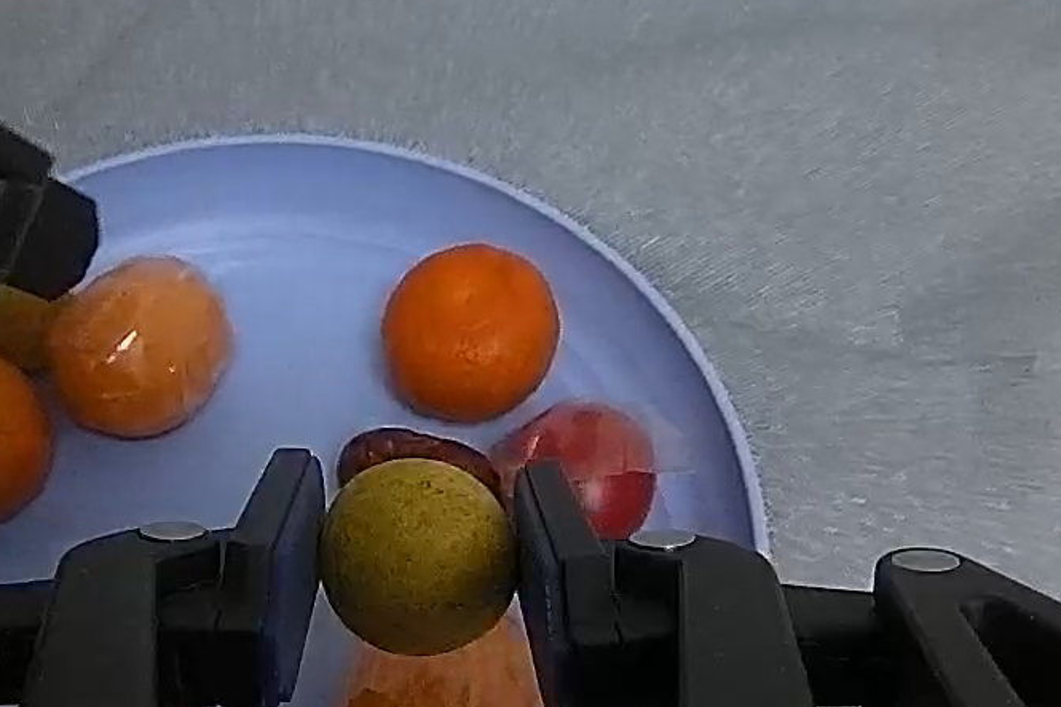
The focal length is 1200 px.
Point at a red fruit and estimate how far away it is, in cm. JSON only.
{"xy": [594, 442], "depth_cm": 22.3}
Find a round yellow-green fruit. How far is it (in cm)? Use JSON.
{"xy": [417, 549], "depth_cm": 12.3}
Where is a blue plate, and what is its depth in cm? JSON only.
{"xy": [302, 225], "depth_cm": 27.7}
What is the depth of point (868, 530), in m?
0.229
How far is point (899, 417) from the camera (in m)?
0.247
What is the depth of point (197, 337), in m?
0.243
